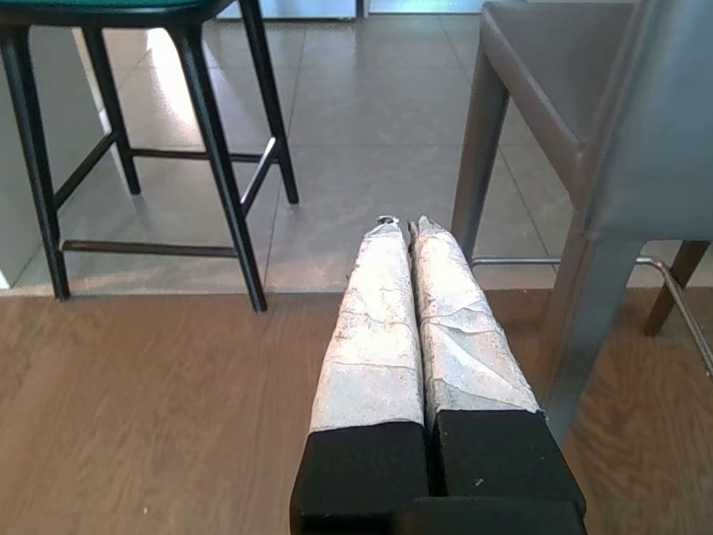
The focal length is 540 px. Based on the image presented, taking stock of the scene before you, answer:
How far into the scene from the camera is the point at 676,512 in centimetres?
74.5

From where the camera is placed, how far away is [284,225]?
1247 millimetres

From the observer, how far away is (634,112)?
0.303 meters

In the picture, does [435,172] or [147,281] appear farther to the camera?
[435,172]

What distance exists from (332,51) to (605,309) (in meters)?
1.927

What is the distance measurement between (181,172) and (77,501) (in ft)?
2.873

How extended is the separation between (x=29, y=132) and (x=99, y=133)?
63.5cm

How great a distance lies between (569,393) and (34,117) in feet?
2.836

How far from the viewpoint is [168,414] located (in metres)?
0.865

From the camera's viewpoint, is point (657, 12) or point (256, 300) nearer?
point (657, 12)

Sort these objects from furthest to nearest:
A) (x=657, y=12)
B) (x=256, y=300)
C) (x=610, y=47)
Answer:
(x=256, y=300) > (x=610, y=47) > (x=657, y=12)

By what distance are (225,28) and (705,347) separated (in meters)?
2.140

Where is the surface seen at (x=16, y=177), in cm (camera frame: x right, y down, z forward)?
(-68.8, -18.3, 108.7)

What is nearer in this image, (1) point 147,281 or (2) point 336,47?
(1) point 147,281

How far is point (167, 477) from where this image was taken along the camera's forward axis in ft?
2.581

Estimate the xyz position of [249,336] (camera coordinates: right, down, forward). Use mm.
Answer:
(-195, 125, 989)

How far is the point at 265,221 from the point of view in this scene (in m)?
1.258

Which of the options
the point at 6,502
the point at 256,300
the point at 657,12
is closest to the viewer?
the point at 657,12

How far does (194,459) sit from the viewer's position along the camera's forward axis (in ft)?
2.648

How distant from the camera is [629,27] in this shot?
301 millimetres

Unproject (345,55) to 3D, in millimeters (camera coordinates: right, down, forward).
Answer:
(-42, -815, 2067)

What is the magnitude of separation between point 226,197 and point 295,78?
3.696ft

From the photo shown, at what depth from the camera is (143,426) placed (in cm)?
84.9
